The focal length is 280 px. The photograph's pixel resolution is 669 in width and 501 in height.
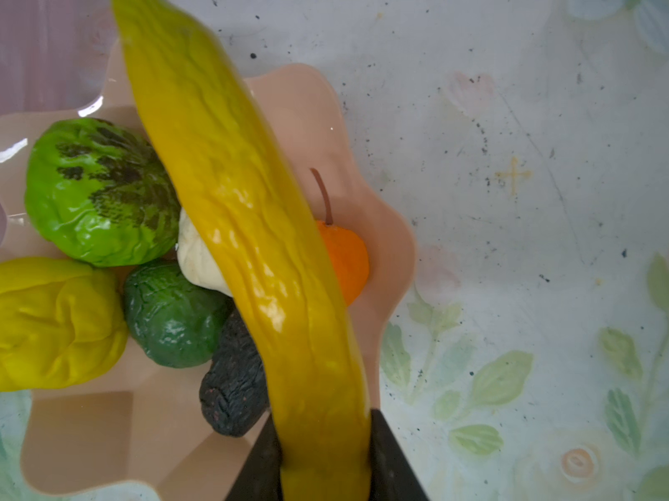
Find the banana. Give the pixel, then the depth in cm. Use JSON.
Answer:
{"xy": [245, 217], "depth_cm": 6.1}

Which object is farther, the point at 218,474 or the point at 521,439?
the point at 521,439

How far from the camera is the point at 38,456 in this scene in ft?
0.479

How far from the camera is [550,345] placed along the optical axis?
21.0 centimetres

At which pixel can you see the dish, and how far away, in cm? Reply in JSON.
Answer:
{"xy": [105, 434], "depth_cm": 16.5}

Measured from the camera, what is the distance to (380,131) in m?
0.219

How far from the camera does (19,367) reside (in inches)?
4.71

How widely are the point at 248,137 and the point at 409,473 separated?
3.14 inches

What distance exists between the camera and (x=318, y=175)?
172 millimetres

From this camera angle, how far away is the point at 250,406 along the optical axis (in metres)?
0.146

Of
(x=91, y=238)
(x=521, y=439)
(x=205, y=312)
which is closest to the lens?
(x=91, y=238)

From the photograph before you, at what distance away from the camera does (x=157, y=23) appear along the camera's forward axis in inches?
2.39

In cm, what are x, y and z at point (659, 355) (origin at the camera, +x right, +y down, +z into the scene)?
(23.6, 7.1, 21.0)

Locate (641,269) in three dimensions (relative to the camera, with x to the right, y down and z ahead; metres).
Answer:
(0.223, 0.013, 0.213)

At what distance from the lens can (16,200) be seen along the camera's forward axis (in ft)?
0.536

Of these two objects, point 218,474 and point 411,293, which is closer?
point 218,474

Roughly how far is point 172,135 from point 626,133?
29.9 cm

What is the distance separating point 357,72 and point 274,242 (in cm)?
20.4
